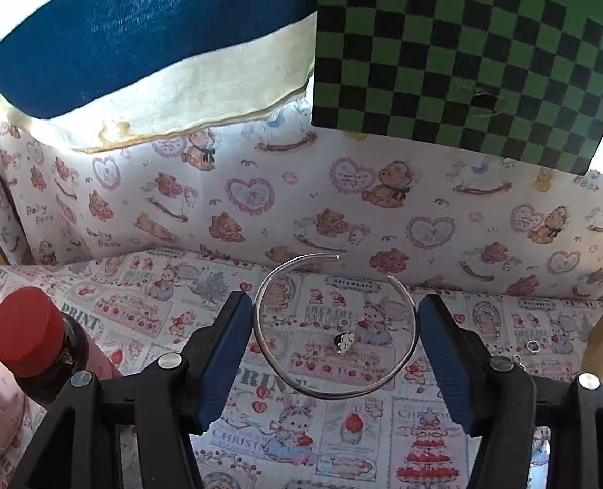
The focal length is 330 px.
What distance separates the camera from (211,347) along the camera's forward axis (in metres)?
0.088

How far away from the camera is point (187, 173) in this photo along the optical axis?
0.228 m

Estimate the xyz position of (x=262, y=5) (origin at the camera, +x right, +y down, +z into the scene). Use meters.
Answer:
(-0.020, -0.103, 0.113)

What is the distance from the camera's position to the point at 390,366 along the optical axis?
0.685 ft

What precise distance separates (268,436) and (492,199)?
0.686 feet

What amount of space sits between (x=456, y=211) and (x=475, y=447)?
16.4cm

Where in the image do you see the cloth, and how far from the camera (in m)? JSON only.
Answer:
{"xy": [324, 453], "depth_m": 0.163}

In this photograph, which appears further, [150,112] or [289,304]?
[289,304]

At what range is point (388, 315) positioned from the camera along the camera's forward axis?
0.787ft

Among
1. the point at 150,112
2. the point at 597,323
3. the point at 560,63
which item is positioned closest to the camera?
the point at 560,63

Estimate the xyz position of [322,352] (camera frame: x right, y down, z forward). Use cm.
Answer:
(1.3, 7.5, 21.4)

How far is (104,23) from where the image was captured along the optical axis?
0.098 m

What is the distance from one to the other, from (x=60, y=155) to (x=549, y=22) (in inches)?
14.64

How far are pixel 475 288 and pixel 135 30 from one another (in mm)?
301

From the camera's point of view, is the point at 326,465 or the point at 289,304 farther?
the point at 289,304

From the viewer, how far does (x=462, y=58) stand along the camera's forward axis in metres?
0.117

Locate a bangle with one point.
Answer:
[334,332]

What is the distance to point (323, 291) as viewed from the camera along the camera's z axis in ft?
0.835

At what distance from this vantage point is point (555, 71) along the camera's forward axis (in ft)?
0.342
